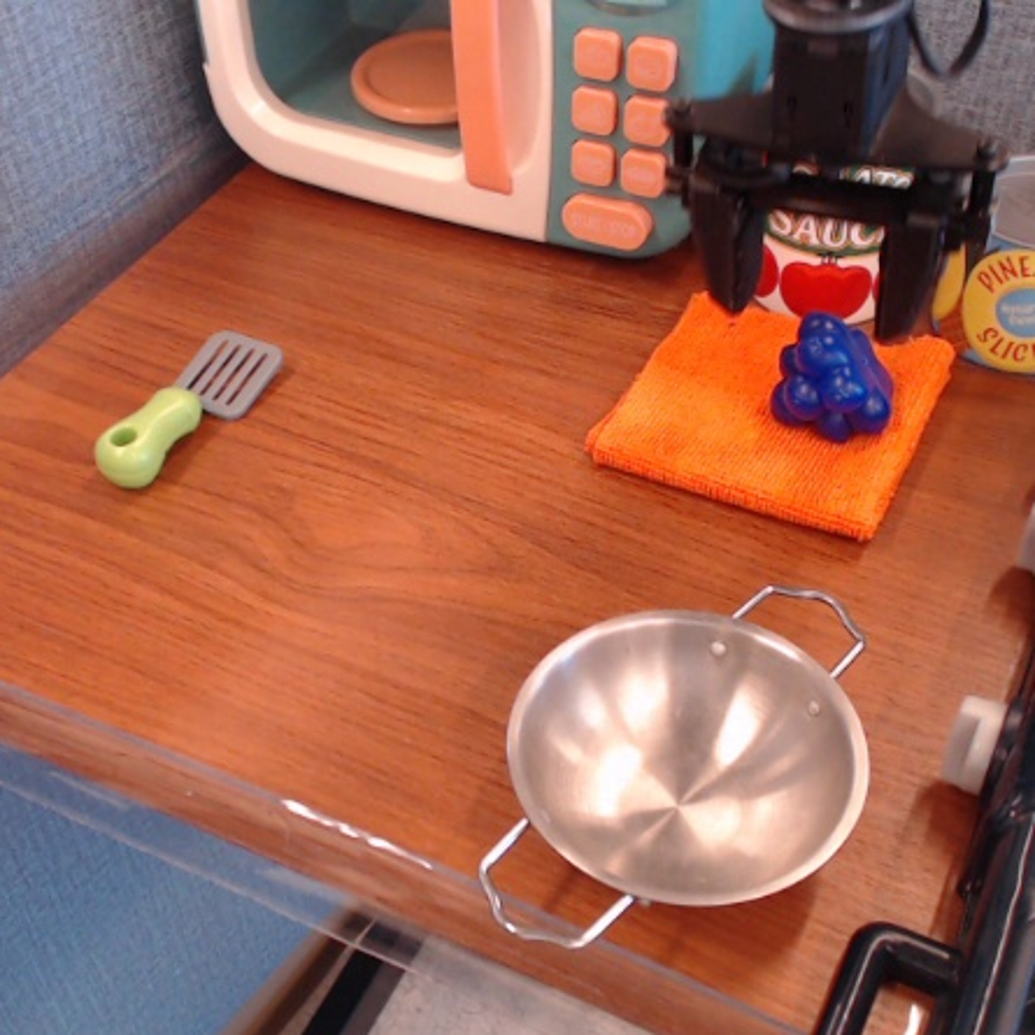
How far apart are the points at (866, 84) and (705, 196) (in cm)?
6.3
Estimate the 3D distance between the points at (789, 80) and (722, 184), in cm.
4.3
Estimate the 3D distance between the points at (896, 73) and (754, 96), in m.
0.04
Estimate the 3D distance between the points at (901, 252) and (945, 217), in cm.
1.7
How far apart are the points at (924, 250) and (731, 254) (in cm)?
6.2
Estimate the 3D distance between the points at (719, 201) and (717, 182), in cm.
0.6
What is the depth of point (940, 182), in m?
0.41
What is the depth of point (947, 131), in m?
0.41
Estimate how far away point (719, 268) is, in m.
0.46
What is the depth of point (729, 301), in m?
0.47
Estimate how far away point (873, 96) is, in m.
0.39
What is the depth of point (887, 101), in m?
0.41
